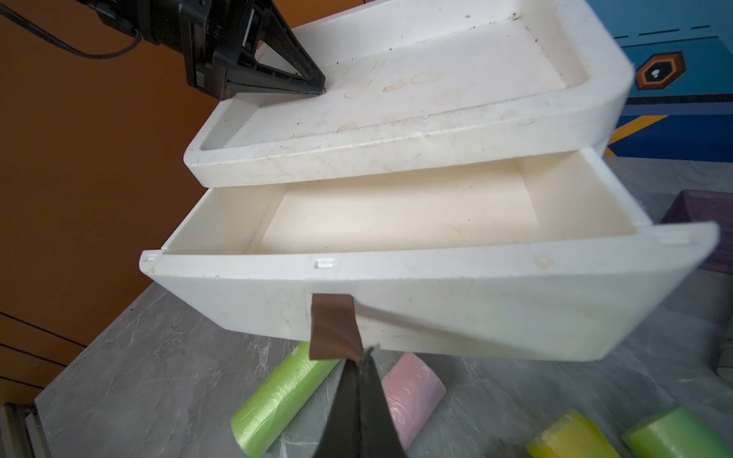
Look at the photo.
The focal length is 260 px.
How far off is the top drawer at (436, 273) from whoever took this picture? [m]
approximately 0.096 m
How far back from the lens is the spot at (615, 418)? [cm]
approximately 22.0 cm
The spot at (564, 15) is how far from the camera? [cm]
approximately 14.4 cm
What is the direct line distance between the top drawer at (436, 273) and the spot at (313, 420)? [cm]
approximately 27.4 cm
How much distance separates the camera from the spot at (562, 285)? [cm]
approximately 8.6 cm
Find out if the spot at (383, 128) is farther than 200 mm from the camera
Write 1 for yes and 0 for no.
0
